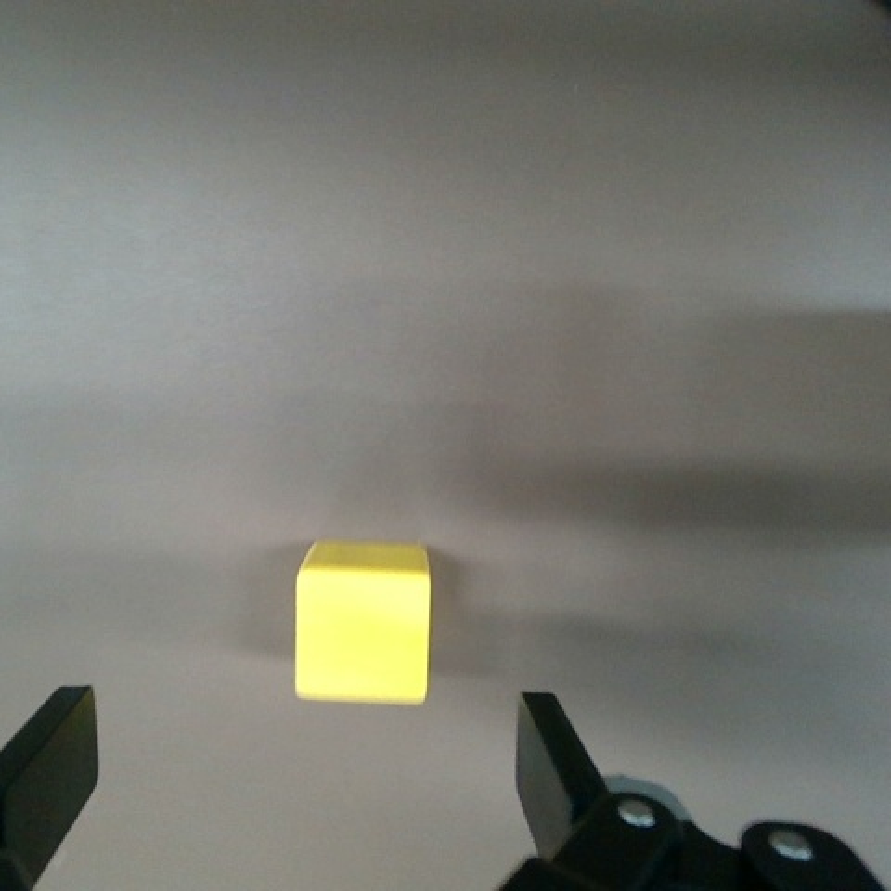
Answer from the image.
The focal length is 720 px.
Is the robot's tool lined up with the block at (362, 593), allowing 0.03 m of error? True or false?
true

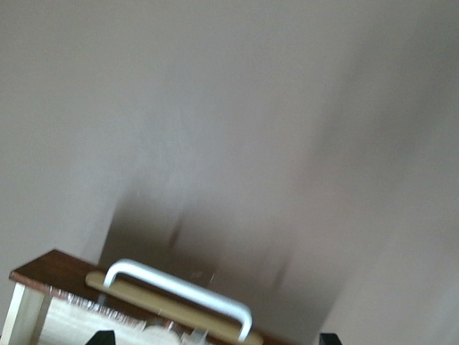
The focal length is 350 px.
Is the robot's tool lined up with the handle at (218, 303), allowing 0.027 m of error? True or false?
false

